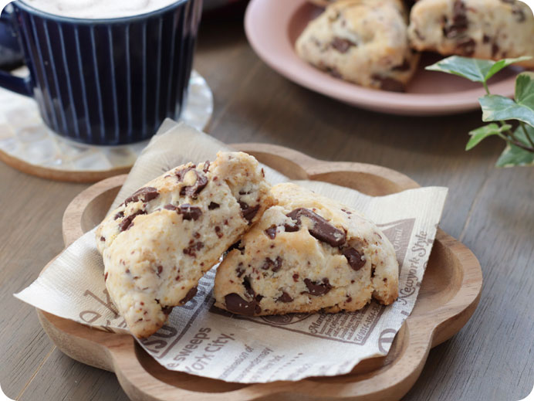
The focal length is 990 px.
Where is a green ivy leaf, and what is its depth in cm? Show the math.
Location: (473, 66)
Endpoints: (425, 68), (530, 58)
Apparent size = √((530 - 425)² + (68 - 58)²) = 105 px
Actual size ≈ 5.3 cm
Distance = focal length × actual size / apparent size = 990 × 5.3 / 105 = 50.0 cm
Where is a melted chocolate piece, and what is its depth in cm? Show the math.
Location: (319, 227)
Endpoints: (293, 210), (344, 242)
Apparent size = √((344 - 293)² + (242 - 210)²) = 60 px
Actual size ≈ 2.5 cm
Distance = focal length × actual size / apparent size = 990 × 2.5 / 60 = 41.2 cm
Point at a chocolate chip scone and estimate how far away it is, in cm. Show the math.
Location: (177, 234)
Endpoints: (113, 302), (252, 157)
Apparent size = √((252 - 113)² + (302 - 157)²) = 201 px
Actual size ≈ 8.1 cm
Distance = focal length × actual size / apparent size = 990 × 8.1 / 201 = 39.9 cm
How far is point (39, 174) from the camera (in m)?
0.53
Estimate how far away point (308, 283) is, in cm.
41.1
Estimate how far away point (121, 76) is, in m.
0.50
